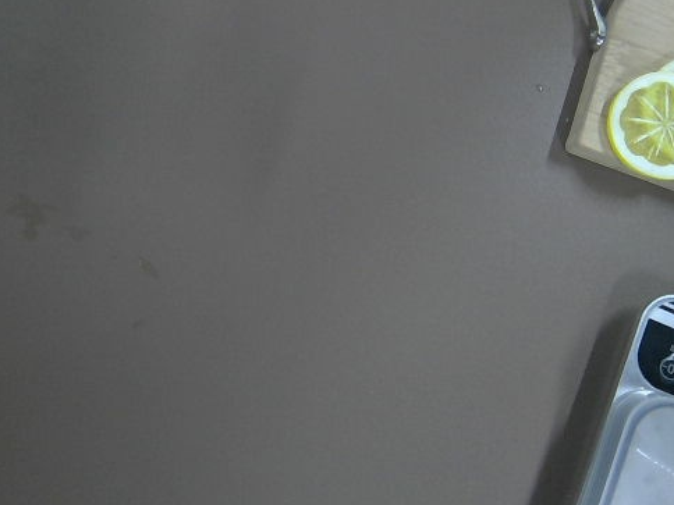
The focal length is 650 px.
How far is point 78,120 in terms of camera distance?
342mm

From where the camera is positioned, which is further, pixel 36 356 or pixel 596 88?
pixel 596 88

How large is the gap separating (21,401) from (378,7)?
0.940ft

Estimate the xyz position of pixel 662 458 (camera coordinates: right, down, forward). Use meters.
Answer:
(0.159, 0.101, 0.324)

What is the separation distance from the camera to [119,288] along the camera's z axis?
0.337 metres

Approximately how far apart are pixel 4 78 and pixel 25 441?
0.192 metres

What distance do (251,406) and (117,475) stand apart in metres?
0.077

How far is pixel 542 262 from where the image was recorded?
14.32 inches

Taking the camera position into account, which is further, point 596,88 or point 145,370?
point 596,88

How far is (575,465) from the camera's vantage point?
1.169 ft

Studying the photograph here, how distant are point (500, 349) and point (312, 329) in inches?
4.06

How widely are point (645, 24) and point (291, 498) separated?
1.056ft

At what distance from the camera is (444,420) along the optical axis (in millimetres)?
350

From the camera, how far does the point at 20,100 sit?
34.0cm

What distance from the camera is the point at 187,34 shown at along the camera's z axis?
35.3 cm

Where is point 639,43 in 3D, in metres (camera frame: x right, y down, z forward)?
(0.166, -0.115, 0.364)

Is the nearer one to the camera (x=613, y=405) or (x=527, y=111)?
(x=613, y=405)

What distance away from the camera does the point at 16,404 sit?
327 millimetres

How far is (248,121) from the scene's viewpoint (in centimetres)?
35.2

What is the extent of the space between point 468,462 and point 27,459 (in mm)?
230

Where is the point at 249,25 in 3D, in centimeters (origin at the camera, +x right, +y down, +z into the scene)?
(-4.8, -12.6, 35.7)
